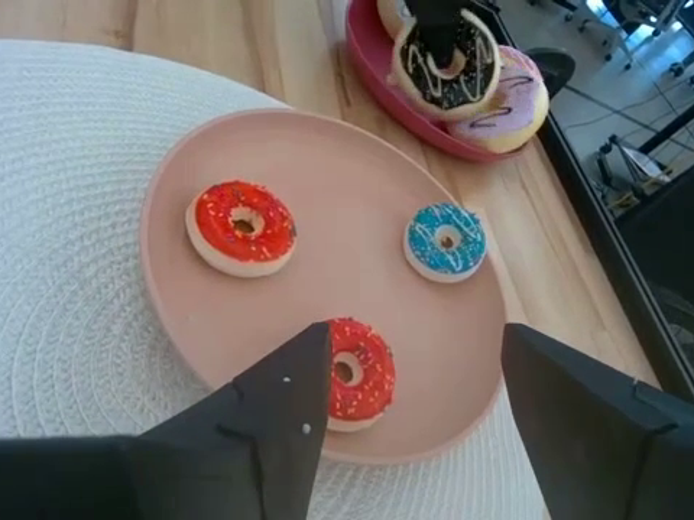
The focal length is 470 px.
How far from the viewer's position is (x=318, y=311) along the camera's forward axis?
23.0cm

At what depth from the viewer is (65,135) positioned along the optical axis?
224mm

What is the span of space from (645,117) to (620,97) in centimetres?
23.6

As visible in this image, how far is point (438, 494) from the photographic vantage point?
21.2 cm

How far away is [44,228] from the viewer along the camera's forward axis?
0.20 metres

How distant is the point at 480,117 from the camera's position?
356mm

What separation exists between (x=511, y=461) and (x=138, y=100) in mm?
273

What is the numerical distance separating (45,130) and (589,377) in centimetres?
24.0

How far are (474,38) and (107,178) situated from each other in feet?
0.89

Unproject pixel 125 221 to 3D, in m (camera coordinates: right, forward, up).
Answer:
(-0.097, 0.214, 0.017)

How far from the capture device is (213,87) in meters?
0.29

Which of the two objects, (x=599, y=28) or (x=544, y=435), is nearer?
(x=544, y=435)

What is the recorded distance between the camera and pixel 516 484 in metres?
0.23

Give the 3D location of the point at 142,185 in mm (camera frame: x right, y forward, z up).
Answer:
(-96, 228, 35)

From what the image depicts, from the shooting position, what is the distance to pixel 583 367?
0.257 feet

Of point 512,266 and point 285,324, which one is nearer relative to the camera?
point 285,324

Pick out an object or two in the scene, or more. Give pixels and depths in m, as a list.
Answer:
- salmon-pink plate [181, 312]: 0.193 m
- blue donut [444, 241]: 0.269 m

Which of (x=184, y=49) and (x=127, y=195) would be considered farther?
(x=184, y=49)
